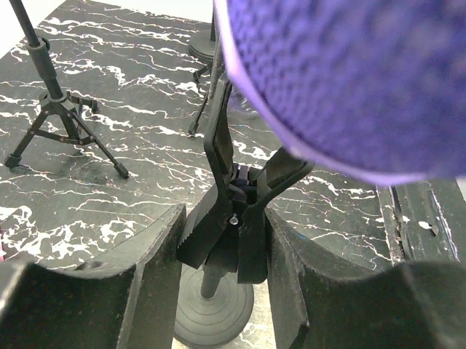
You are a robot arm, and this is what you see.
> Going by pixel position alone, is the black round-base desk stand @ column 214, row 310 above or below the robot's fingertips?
below
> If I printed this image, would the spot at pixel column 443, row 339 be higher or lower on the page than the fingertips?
lower
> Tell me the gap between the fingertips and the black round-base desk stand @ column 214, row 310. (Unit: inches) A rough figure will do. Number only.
8
